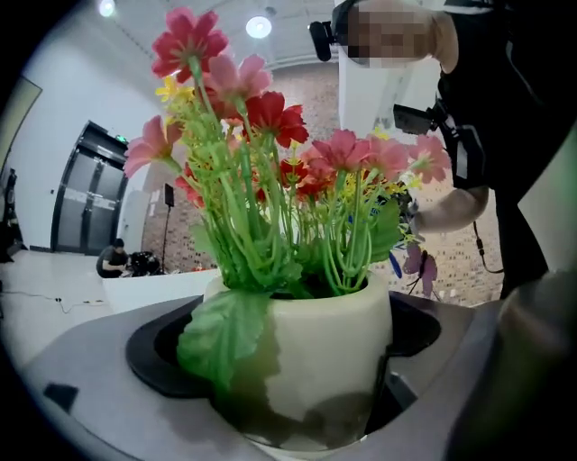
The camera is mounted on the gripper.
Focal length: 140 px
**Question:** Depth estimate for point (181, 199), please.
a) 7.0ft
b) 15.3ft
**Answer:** a

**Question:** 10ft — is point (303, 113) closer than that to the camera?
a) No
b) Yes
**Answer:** b

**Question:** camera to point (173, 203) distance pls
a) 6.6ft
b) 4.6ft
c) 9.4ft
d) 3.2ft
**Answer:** a

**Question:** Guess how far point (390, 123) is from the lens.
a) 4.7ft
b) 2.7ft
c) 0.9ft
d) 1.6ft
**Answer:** a

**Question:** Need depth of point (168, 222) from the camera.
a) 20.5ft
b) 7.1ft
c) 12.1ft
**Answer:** b

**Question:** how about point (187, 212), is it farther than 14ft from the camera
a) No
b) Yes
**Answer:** a

